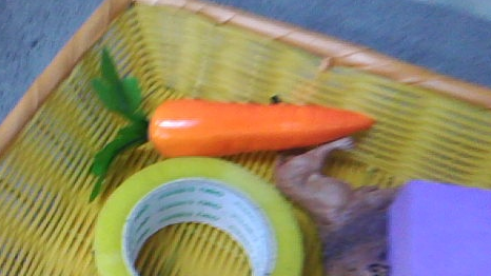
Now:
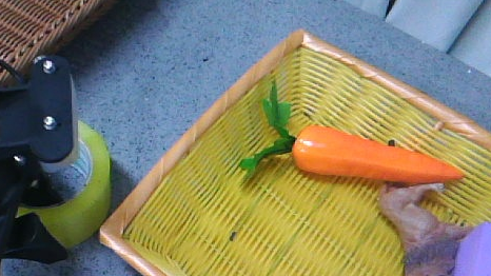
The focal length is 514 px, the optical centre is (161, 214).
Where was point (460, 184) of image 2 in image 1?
[373, 133]
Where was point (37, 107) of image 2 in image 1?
moved
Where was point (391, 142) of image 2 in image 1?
[274, 99]
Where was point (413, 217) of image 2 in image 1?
[320, 192]
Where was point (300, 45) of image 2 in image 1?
[133, 2]
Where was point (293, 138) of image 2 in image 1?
[146, 122]
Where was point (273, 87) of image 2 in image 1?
[106, 62]
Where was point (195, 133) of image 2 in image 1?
out of view
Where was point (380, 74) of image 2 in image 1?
[241, 12]
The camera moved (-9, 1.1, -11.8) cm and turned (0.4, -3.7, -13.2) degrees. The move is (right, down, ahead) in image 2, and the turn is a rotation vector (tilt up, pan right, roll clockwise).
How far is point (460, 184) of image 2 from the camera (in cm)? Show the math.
Same point in image 1: (373, 133)
Lens distortion: small
With the camera's turn undone = (373, 133) rotated by (-0.4, 3.7, 13.2) degrees = (426, 190)
Disparity in x = 426 − 460 = -34 px
Pixels from centre = 426 − 161 = 265 px
Depth = (focal length × move right − pixels from centre × move ahead) ÷ disparity = (514 × (-9) − 265 × (-11.8)) ÷ (-34) = (-4626 − (-3127)) ÷ (-34) = -1499 ÷ (-34) = 44.1 cm
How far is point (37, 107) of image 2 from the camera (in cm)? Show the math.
Same point in image 1: it moved, so can't triangulate
Depth by eye ≈ 28.5 cm
